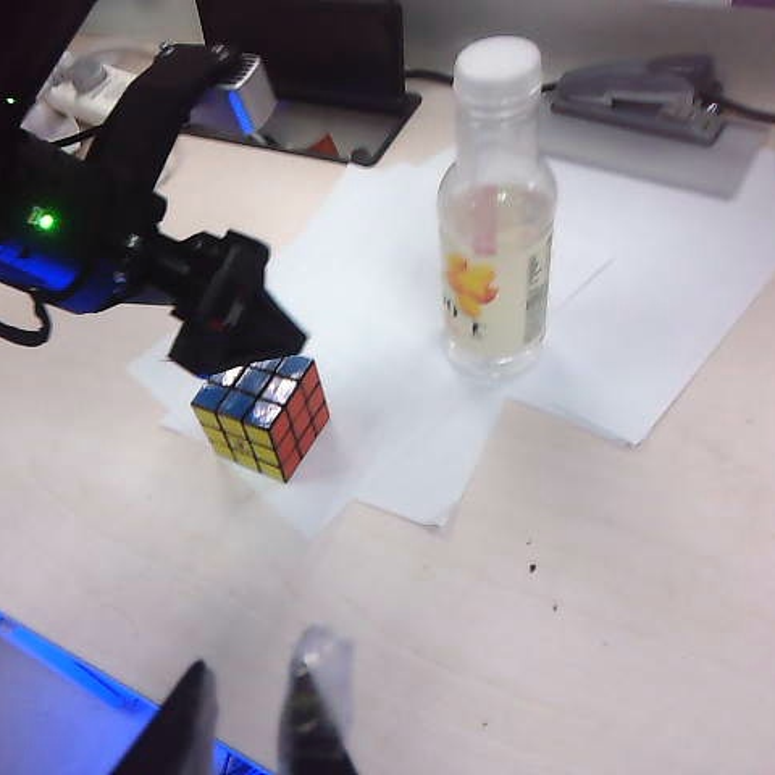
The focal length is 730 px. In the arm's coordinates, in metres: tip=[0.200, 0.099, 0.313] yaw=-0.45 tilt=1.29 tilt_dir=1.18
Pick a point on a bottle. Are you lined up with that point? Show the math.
Bottle: at (498, 194)
Spot straight below the gripper: below the picture
Gap right in the picture ≈ 0.073 m
Gap up in the picture ≈ 0.293 m
Picture right, in the arm's axes = (cos(yaw), sin(yaw)) = (cos(-0.45), sin(-0.45)) = (0.900, -0.435)
Picture up, in the arm's axes = (-sin(yaw), cos(yaw)) = (0.435, 0.900)
Move = gap right × picture right + gap up × picture up = 0.073 × (0.900, -0.435) + 0.293 × (0.435, 0.900) = (0.193, 0.232) m
Goal = tip + move = (0.200, 0.099) + (0.193, 0.232) = (0.393, 0.331) m
Length of the move = √(0.193² + 0.232²) = 0.302 m
Lined up (within 0.02 m)? 0.302 ≥ 0.02, so no
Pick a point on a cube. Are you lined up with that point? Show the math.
Cube: at (262, 412)
Spot straight below the gripper: below the picture
Gap right in the picture ≈ -0.068 m
Gap up in the picture ≈ 0.236 m
Picture right, in the arm's axes = (cos(yaw), sin(yaw)) = (cos(-0.45), sin(-0.45)) = (0.900, -0.435)
Picture up, in the arm's axes = (-sin(yaw), cos(yaw)) = (0.435, 0.900)
Move = gap right × picture right + gap up × picture up = -0.068 × (0.900, -0.435) + 0.236 × (0.435, 0.900) = (0.041, 0.242) m
Goal = tip + move = (0.200, 0.099) + (0.041, 0.242) = (0.241, 0.341) m
Length of the move = √(0.041² + 0.242²) = 0.245 m
Lined up (within 0.02 m)? 0.245 ≥ 0.02, so no
